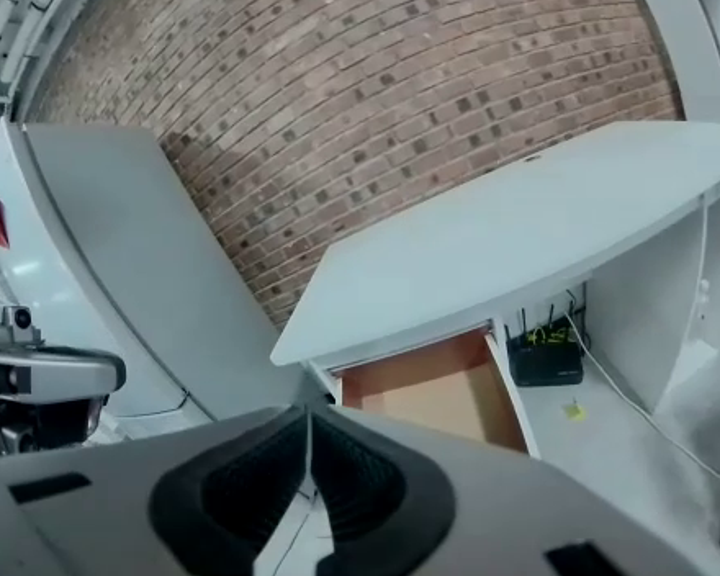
Which has the lower depth value, point (509, 166) or the drawer located at (437, 390)? Format: JSON
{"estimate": "drawer located at (437, 390)"}

Which has the lower depth value, point (496, 195) or point (192, 171)? Format: JSON
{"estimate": "point (496, 195)"}

Which has the lower depth value, point (395, 387) or point (197, 324)? Format: JSON
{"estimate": "point (395, 387)"}

Which has the lower depth value, point (486, 387) or point (310, 156)? Format: JSON
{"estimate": "point (486, 387)"}

The drawer located at (437, 390) is how far from point (310, 156), in cm? No need to be exact. Format: JSON
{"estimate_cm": 78}

